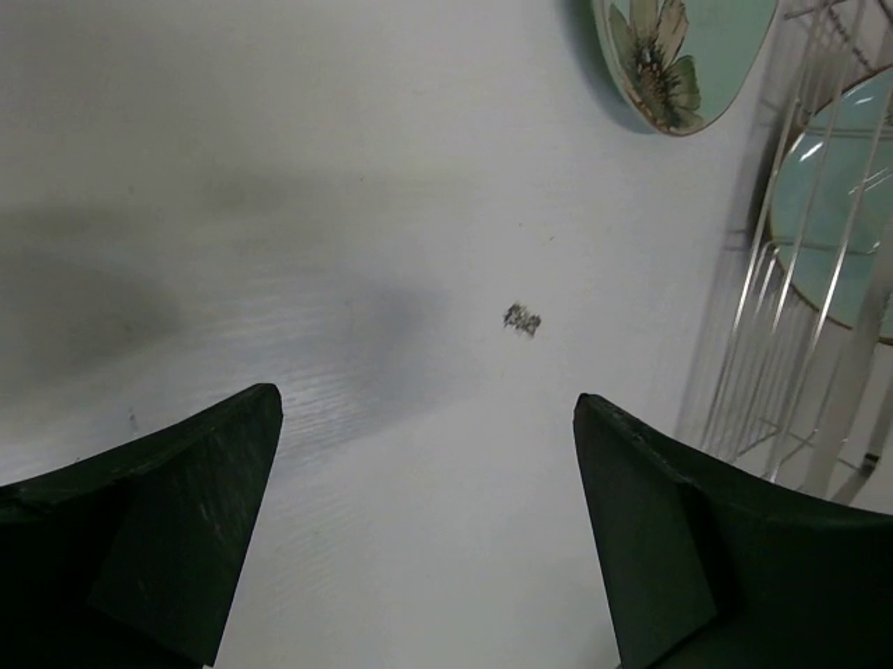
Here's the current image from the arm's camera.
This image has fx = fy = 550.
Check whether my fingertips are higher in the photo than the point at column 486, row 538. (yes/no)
yes

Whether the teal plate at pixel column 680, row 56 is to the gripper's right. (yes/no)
yes

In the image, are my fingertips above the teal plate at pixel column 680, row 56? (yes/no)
no

